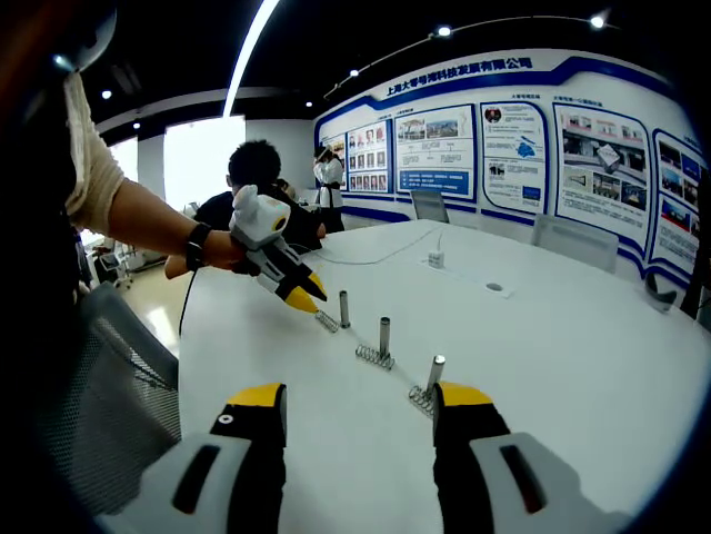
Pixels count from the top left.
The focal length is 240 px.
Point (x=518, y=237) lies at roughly 1.80 m from the camera.
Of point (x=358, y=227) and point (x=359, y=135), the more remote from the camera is point (x=358, y=227).
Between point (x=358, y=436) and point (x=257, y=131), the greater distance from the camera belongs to point (x=257, y=131).
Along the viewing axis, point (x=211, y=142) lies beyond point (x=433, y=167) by 0.76 m.
